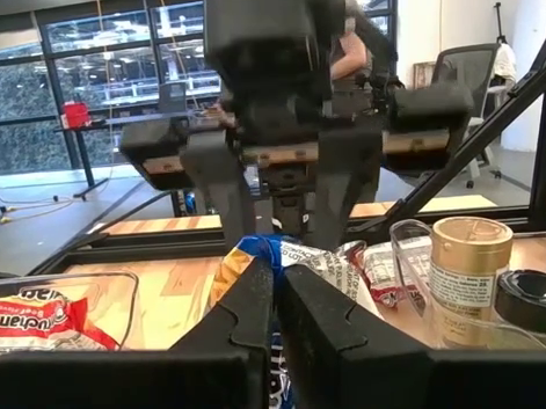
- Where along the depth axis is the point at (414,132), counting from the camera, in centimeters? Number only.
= 19
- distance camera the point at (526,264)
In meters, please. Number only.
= 0.49
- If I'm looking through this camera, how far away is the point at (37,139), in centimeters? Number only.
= 436
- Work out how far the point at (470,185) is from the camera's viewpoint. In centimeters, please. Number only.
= 304
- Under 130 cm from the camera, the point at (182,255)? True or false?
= True.
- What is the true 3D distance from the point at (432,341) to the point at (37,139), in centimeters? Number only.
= 510
